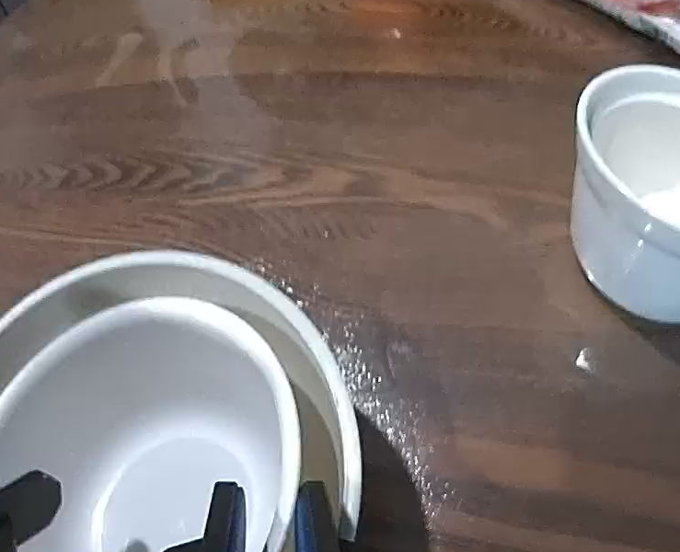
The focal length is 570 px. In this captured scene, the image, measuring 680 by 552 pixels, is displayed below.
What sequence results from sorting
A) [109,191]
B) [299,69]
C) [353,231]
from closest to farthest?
[353,231]
[109,191]
[299,69]

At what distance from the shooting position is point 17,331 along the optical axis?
6.53 inches

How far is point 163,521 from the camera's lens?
0.518 ft

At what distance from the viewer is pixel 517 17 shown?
1.037 ft

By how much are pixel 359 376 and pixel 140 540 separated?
0.308ft

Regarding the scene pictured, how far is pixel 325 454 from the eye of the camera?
13.4 centimetres

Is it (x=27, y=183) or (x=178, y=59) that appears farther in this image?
(x=178, y=59)

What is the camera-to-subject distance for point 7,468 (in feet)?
0.489

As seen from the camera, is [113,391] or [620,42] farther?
[620,42]

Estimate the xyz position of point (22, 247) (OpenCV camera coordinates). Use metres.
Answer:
(-0.167, -0.019, 0.268)

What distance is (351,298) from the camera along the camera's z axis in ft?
0.718

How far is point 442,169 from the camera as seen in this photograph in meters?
0.250

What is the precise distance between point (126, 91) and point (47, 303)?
0.695 ft

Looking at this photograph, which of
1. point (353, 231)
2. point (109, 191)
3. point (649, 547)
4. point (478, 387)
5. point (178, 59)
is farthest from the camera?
point (178, 59)

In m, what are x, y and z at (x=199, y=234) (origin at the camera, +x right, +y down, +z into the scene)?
(-0.063, -0.019, 0.250)

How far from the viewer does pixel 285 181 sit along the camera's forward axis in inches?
10.23

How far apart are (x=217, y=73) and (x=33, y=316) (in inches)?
8.21

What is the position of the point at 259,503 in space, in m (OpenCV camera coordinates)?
(-0.022, 0.064, 0.150)

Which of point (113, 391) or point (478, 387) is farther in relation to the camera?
point (478, 387)

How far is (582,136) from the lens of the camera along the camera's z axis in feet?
0.545

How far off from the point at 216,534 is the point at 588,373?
5.80 inches

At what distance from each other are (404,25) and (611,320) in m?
0.218

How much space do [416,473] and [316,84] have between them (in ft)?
0.697
